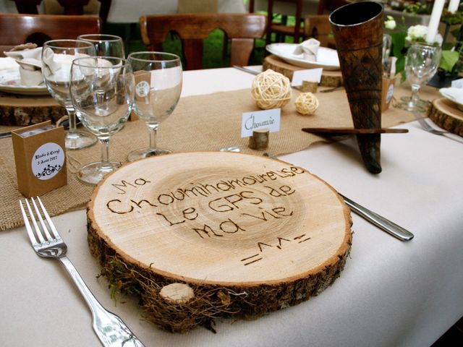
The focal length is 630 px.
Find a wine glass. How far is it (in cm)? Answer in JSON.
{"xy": [101, 105], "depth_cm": 83.8}
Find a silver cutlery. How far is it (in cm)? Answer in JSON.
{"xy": [373, 217], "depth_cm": 84.8}
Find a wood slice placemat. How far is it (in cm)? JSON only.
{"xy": [218, 234], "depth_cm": 71.6}
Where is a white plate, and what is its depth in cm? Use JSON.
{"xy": [298, 59], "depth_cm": 151.7}
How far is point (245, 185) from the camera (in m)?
0.819
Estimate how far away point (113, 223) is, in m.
0.710
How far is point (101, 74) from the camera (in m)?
0.808
